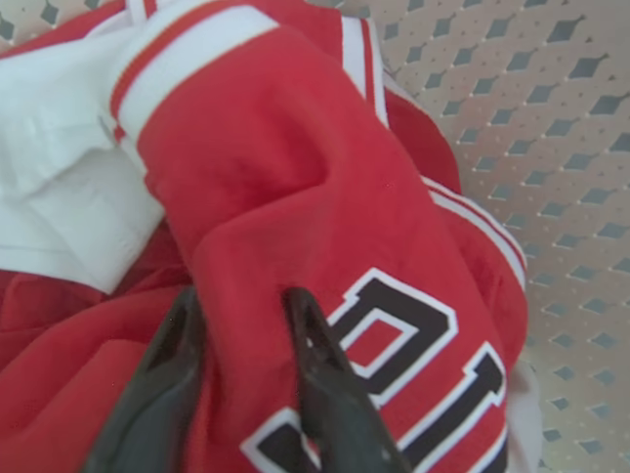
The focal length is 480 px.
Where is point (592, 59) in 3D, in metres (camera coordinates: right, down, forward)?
(0.074, -0.047, 0.141)

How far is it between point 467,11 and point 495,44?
0.51 inches

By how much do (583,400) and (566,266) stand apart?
4.3 cm

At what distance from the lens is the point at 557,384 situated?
16.6cm

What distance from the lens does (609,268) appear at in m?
0.156

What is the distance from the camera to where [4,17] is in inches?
4.83

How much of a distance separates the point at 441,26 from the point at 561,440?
0.137m

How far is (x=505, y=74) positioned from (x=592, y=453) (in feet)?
0.388

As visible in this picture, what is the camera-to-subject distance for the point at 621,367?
152 millimetres

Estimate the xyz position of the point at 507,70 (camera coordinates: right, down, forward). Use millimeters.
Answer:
(58, -50, 157)

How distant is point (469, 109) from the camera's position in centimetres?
17.0

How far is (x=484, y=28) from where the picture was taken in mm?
154

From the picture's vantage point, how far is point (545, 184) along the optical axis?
0.163 metres

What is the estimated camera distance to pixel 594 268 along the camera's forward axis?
0.523 ft

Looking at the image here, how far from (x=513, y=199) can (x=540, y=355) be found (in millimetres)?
56

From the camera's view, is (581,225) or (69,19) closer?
(69,19)

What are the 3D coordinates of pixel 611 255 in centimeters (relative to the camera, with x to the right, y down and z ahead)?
(9.0, 0.6, 15.5)

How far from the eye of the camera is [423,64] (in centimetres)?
17.1

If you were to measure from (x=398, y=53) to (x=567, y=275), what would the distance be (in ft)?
0.307
